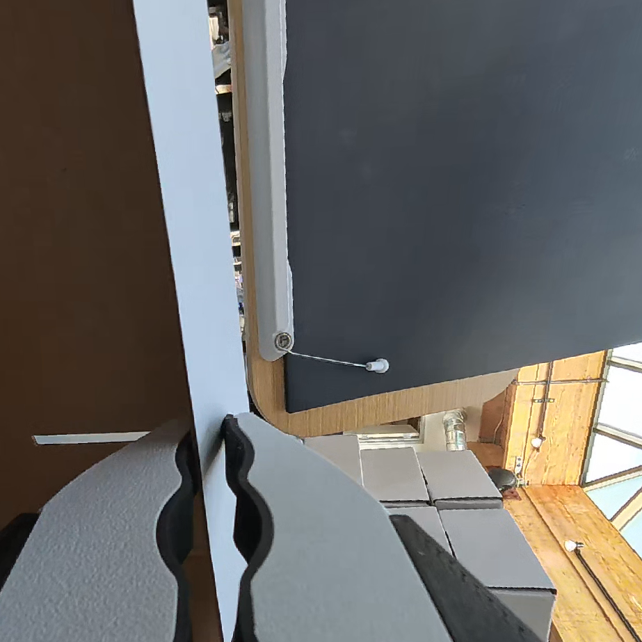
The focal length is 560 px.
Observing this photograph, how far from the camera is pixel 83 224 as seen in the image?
0.403 feet

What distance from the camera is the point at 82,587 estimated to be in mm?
69

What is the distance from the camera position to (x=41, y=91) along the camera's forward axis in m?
0.111

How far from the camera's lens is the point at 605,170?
499 millimetres

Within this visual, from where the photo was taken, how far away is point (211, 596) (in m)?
0.149

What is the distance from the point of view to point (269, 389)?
38.1 cm

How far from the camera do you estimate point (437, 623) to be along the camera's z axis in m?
0.072

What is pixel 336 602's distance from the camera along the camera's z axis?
7.3 centimetres
